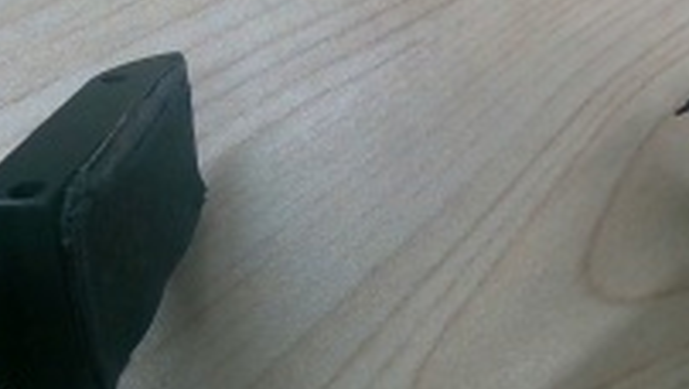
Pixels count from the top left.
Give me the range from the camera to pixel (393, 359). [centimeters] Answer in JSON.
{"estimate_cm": 10.3}
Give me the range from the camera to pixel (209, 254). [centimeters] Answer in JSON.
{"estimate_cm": 10.9}
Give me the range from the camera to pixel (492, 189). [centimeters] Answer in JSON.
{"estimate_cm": 10.9}
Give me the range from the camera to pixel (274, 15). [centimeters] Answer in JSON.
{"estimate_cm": 12.0}
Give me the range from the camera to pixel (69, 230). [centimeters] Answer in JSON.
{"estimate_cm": 6.8}
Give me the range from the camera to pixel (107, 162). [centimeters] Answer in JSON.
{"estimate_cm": 7.5}
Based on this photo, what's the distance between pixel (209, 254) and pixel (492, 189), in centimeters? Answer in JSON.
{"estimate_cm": 4.2}
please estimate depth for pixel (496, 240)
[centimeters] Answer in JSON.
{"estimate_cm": 10.7}
